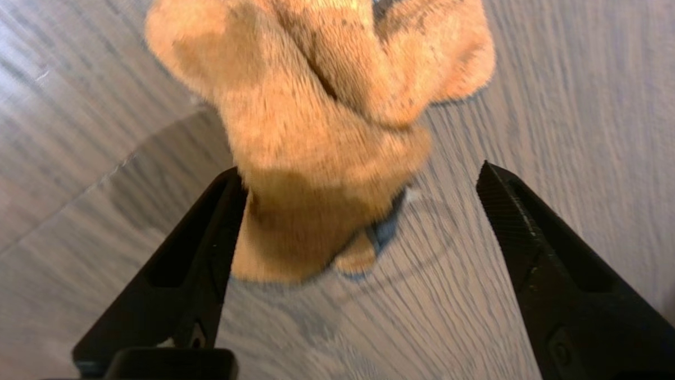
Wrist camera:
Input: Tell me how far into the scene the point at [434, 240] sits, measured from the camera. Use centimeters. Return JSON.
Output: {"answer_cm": 23.1}
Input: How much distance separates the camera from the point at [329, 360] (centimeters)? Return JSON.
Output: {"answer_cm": 25.4}
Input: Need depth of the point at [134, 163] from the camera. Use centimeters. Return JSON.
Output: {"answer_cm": 16.0}
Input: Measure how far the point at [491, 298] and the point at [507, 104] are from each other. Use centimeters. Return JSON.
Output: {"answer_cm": 14.9}
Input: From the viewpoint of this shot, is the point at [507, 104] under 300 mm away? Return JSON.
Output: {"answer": true}
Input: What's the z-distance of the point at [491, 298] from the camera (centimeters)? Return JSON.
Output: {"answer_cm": 27.2}
